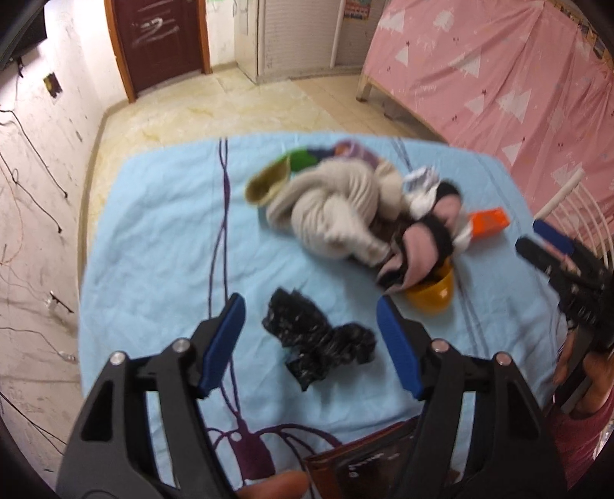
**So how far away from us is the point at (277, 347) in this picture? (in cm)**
Close to 15.1cm.

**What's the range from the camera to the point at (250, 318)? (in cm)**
Approximately 15.9cm.

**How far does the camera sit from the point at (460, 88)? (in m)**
About 0.973m.

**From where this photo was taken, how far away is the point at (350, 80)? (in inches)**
It's 75.8in away.

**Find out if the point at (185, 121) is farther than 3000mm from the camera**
no

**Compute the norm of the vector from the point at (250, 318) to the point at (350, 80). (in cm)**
My estimate is 246.0cm.

